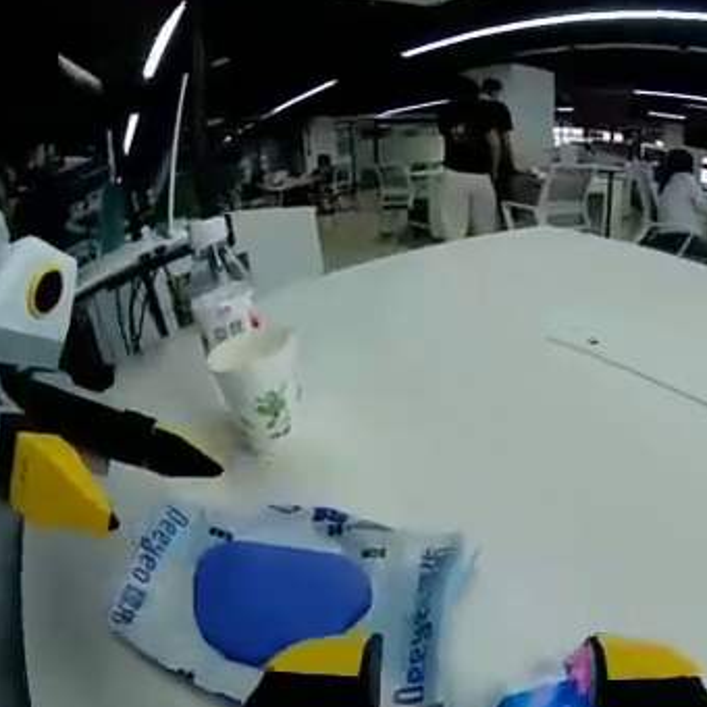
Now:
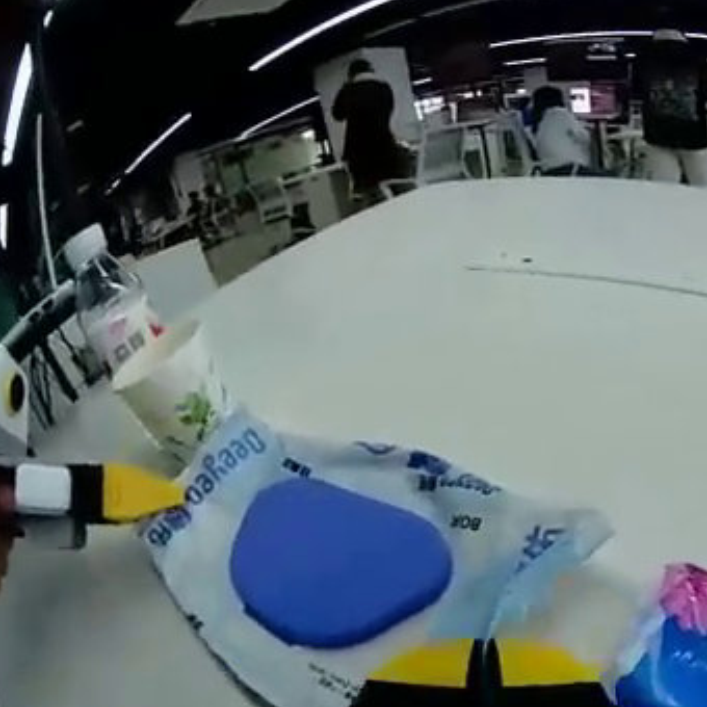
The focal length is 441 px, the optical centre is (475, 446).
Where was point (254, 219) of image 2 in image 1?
[375, 199]
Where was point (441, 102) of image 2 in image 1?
[581, 135]
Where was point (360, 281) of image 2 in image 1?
[445, 316]
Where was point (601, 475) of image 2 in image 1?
[570, 564]
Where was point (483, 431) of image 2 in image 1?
[494, 497]
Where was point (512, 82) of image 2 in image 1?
[652, 132]
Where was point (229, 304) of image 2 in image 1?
[323, 298]
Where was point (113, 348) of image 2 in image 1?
[214, 328]
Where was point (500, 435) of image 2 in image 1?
[505, 505]
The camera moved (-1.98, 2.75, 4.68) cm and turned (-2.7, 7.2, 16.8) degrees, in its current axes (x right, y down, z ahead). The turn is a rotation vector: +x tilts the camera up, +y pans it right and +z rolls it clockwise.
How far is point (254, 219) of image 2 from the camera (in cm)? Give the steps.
Same point in image 1: (375, 199)
Lens distortion: too large to triangulate
Estimated depth ≈ 398.0 cm
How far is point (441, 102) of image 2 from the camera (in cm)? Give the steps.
Same point in image 1: (581, 135)
Lens distortion: too large to triangulate
Estimated depth ≈ 287.7 cm
